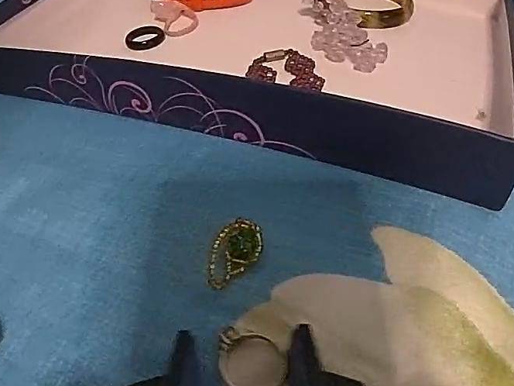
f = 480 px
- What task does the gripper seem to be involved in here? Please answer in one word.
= Sorting
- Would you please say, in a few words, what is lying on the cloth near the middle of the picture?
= A beaded piece of jewelry with a green center
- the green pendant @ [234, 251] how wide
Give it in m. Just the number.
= 0.015
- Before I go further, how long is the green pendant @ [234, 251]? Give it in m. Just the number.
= 0.023
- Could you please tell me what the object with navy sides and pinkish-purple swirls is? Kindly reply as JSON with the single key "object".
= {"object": "box"}
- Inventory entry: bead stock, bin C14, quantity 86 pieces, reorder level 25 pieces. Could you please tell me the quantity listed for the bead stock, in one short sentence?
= The listed quantity is 86 pieces.
